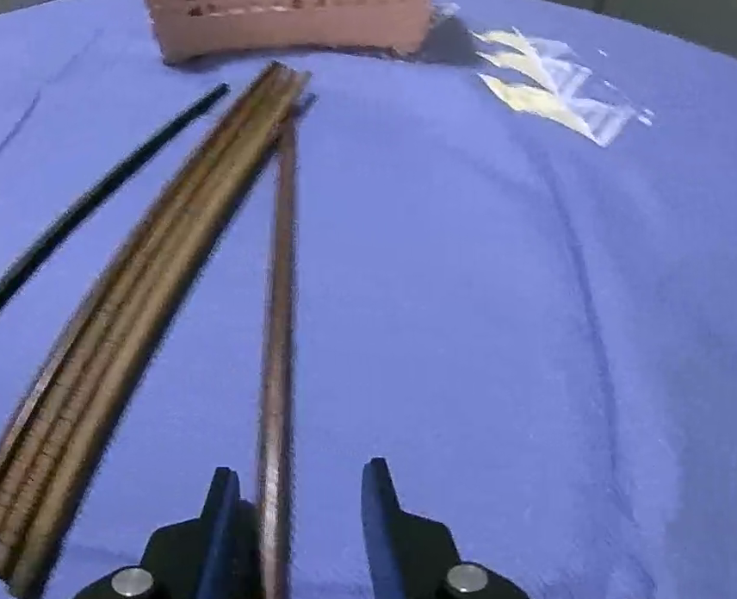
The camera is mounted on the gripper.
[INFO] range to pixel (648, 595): 0.11m
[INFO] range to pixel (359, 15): 0.26m
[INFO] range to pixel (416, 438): 0.14m
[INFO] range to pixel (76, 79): 0.26m
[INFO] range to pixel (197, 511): 0.12m
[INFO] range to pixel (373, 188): 0.20m
